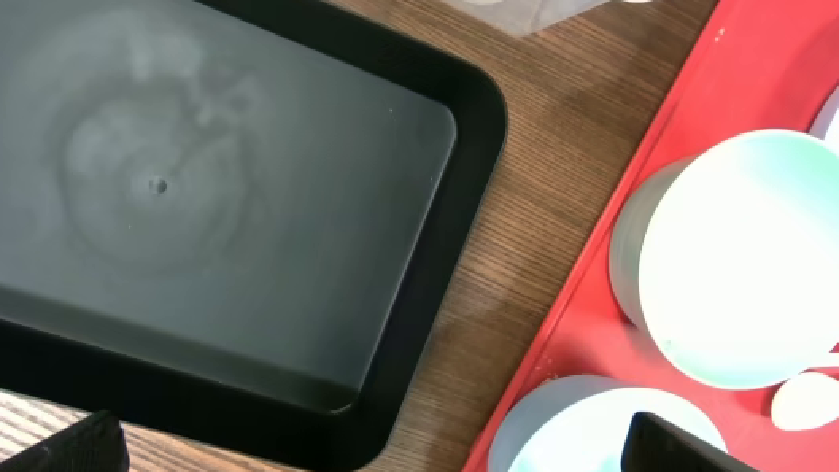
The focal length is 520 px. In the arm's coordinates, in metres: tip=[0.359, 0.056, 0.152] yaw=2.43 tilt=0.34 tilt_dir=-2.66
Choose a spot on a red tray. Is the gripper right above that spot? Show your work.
Red tray: pixel (796, 24)
Spot straight below the gripper: (334, 278)
Error right in the image ≈ 0.239 m
Error up in the image ≈ 0.132 m
Image right, in the arm's axes = (cos(yaw), sin(yaw)) = (cos(2.43), sin(2.43)) = (-0.757, 0.653)
Image up, in the arm's axes = (-sin(yaw), cos(yaw)) = (-0.653, -0.757)
Move = error right × image right + error up × image up = 0.239 × (-0.757, 0.653) + 0.132 × (-0.653, -0.757) = (-0.267, 0.056) m
New position = tip + move = (0.359, 0.056) + (-0.267, 0.056) = (0.092, 0.112) m
Distance to move = √((-0.267)² + 0.056²) = 0.273 m
Lined up (within 0.02 m)? 0.273 ≥ 0.02, so no
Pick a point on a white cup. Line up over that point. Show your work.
White cup: pixel (739, 256)
Spot straight below the gripper: (334, 278)
Error right in the image ≈ 0.217 m
Error up in the image ≈ 0.010 m
Image right, in the arm's axes = (cos(yaw), sin(yaw)) = (cos(2.43), sin(2.43)) = (-0.757, 0.653)
Image up, in the arm's axes = (-sin(yaw), cos(yaw)) = (-0.653, -0.757)
Move = error right × image right + error up × image up = 0.217 × (-0.757, 0.653) + 0.010 × (-0.653, -0.757) = (-0.171, 0.134) m
New position = tip + move = (0.359, 0.056) + (-0.171, 0.134) = (0.188, 0.190) m
Distance to move = √((-0.171)² + 0.134²) = 0.217 m
Lined up before the move (within 0.02 m)? 0.217 ≥ 0.02, so no
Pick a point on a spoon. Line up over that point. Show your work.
Spoon: pixel (814, 398)
Spot straight below the gripper: (334, 278)
Error right in the image ≈ 0.275 m
Error up in the image ≈ -0.072 m
Image right, in the arm's axes = (cos(yaw), sin(yaw)) = (cos(2.43), sin(2.43)) = (-0.757, 0.653)
Image up, in the arm's axes = (-sin(yaw), cos(yaw)) = (-0.653, -0.757)
Move = error right × image right + error up × image up = 0.275 × (-0.757, 0.653) + (-0.072) × (-0.653, -0.757) = (-0.161, 0.234) m
New position = tip + move = (0.359, 0.056) + (-0.161, 0.234) = (0.198, 0.290) m
Distance to move = √((-0.161)² + 0.234²) = 0.284 m
Lined up before the move (within 0.02 m)? 0.284 ≥ 0.02, so no
